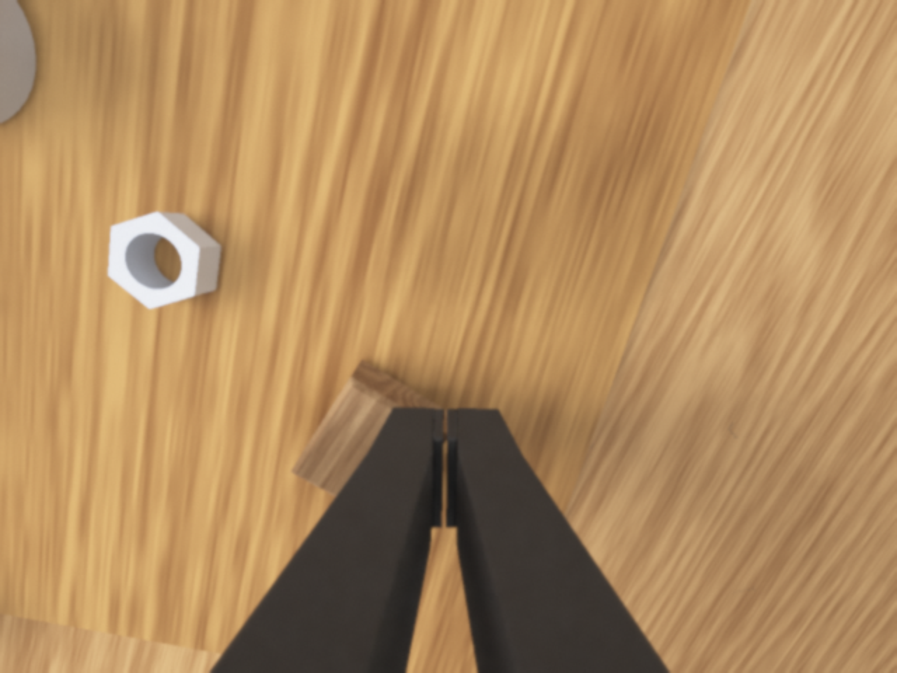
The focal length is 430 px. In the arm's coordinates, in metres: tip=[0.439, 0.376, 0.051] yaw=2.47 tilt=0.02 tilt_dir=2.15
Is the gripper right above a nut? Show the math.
Nut: pixel (142, 264)
Where the gripper would land: (444, 418)
Error right in the image ≈ -0.073 m
Error up in the image ≈ 0.042 m
Image right, in the arm's axes = (cos(yaw), sin(yaw)) = (cos(2.47), sin(2.47)) = (-0.783, 0.622)
Image up, in the arm's axes = (-sin(yaw), cos(yaw)) = (-0.622, -0.783)
Move = error right × image right + error up × image up = -0.073 × (-0.783, 0.622) + 0.042 × (-0.622, -0.783) = (0.031, -0.078) m
New position = tip + move = (0.439, 0.376) + (0.031, -0.078) = (0.470, 0.298) m
Distance to move = √(0.031² + (-0.078)²) = 0.084 m
Lined up (within 0.02 m)? 0.084 ≥ 0.02, so no
